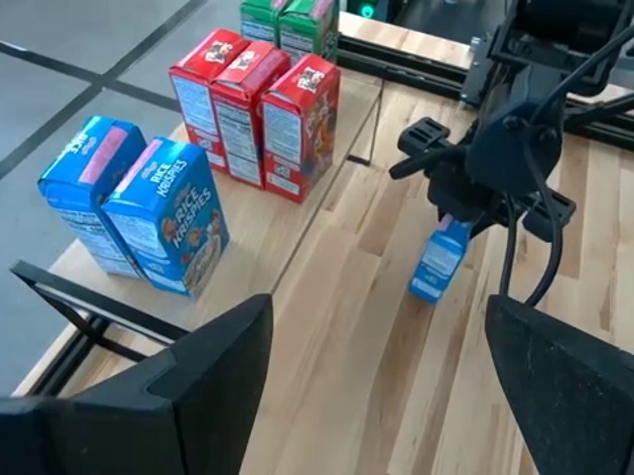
Looking at this photo, is point <544, 339> or point <210, 58> farther from where the picture was taken? Return JSON. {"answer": "point <210, 58>"}
Figure out whether point <143, 323> or point <451, 421> is nearer the camera. Return JSON. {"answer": "point <143, 323>"}
Estimate how far from the lens point <169, 48> is. Report lengths in cm. Return JSON. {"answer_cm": 224.3}
